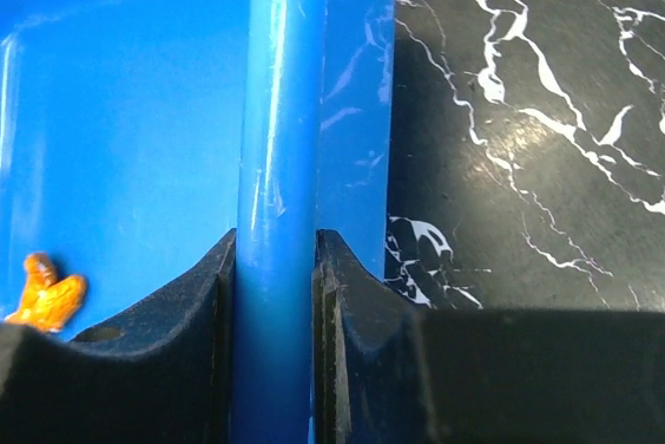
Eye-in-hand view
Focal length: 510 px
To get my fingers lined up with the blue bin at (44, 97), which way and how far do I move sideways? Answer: Left by 17.0 centimeters
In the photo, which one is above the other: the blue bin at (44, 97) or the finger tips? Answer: The blue bin at (44, 97)
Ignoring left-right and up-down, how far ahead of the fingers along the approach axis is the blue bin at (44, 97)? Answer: Roughly 18.8 centimeters
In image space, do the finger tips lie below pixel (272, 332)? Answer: No
